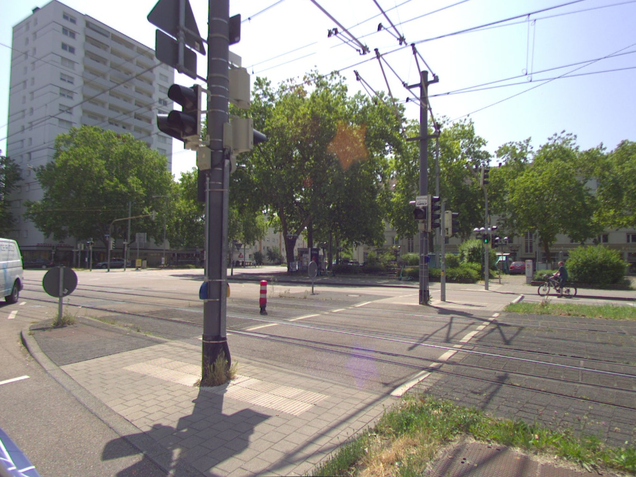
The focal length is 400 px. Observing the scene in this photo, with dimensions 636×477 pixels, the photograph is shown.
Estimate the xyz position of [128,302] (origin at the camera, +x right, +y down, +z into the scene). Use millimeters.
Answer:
(-6348, 2102, 13189)

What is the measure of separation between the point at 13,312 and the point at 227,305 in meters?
5.73

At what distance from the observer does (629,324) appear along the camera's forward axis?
29.9 feet

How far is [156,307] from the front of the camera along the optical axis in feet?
39.1

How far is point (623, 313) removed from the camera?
33.2 ft

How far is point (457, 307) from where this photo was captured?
12310mm

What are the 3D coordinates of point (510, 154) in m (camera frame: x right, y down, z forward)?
(27.98, -11.83, 58.42)

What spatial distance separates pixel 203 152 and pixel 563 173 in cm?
5048

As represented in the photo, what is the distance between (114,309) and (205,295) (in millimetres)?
5544

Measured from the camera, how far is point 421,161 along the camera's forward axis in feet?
182

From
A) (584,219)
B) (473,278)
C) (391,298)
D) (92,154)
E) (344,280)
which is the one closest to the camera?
(391,298)

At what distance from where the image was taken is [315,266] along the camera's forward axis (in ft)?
53.7

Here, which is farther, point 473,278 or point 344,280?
point 344,280

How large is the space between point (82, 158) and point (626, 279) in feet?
200

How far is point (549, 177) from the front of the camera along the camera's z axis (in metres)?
46.9

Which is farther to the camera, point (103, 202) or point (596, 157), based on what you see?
point (103, 202)

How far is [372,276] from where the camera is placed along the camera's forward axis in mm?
36087

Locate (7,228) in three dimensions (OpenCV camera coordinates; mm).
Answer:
(-54914, -1650, 68979)

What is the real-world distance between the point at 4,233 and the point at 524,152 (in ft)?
302

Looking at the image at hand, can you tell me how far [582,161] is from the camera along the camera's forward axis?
48.8 metres

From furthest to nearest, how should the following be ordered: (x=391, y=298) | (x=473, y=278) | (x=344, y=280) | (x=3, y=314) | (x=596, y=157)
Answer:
1. (x=596, y=157)
2. (x=344, y=280)
3. (x=473, y=278)
4. (x=391, y=298)
5. (x=3, y=314)

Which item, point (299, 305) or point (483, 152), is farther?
point (483, 152)

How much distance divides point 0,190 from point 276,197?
2339 inches
